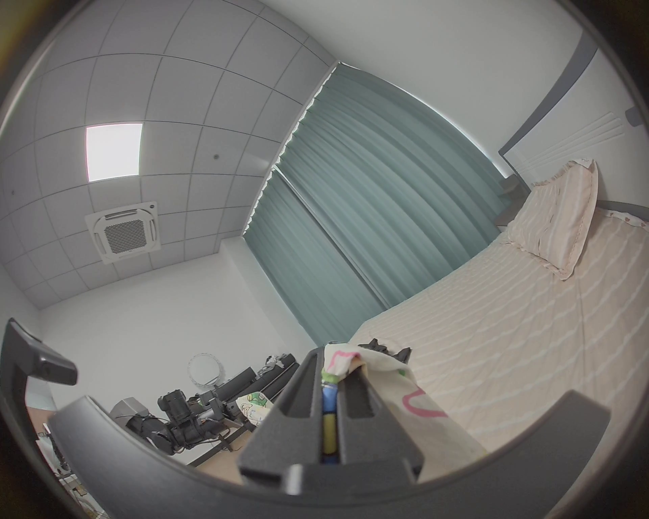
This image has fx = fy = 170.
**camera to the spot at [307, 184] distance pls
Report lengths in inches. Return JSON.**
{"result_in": 84.3}

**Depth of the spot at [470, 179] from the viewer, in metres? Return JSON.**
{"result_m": 1.173}

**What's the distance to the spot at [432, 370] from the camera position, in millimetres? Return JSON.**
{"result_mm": 497}

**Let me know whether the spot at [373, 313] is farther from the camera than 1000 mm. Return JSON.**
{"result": true}

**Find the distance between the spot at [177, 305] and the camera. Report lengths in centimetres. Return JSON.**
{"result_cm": 224.3}

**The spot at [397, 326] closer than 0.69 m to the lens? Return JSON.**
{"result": false}

